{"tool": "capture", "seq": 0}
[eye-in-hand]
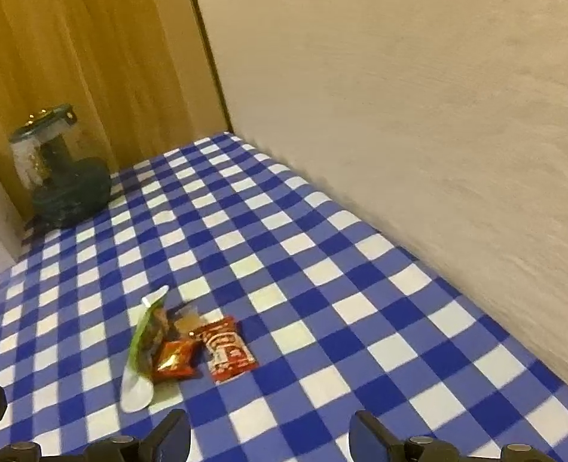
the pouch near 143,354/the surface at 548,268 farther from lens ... The pouch near 143,354
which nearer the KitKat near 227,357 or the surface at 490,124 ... The surface at 490,124
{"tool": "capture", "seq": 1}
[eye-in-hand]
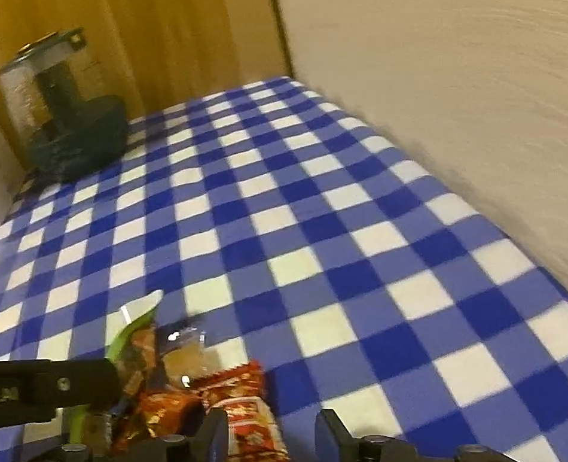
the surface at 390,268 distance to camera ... 24.7 centimeters
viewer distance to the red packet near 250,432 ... 17.0 centimeters
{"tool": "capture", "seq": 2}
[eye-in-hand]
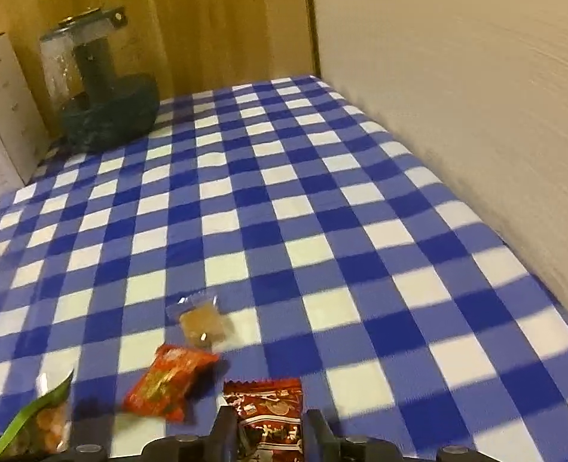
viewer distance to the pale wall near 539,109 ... 21.7 centimeters
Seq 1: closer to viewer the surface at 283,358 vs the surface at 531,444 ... The surface at 531,444
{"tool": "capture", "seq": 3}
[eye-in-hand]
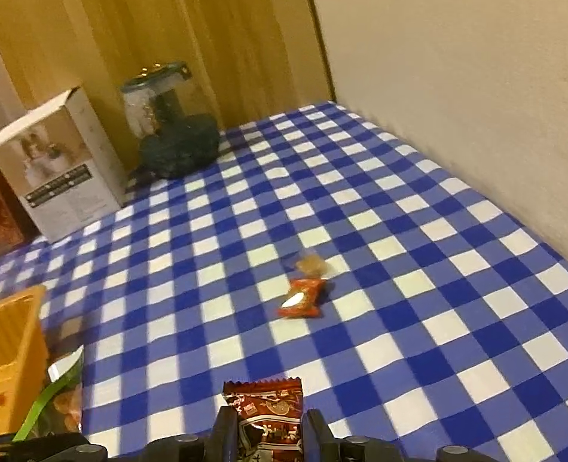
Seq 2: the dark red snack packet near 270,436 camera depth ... 12.6 centimeters
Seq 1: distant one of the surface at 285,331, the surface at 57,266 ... The surface at 57,266
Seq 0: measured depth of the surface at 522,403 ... 24.0 centimeters
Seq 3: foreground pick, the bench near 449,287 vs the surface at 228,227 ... The bench near 449,287
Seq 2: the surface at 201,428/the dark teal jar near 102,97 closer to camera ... The surface at 201,428
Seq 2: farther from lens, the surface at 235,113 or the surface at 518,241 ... The surface at 235,113
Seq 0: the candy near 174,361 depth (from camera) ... 31.7 centimeters
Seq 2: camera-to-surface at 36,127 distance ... 52.3 centimeters
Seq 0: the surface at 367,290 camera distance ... 36.3 centimeters
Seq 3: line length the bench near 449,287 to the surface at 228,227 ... 25.8 centimeters
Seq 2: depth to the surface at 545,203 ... 23.0 centimeters
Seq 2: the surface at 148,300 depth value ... 27.0 centimeters
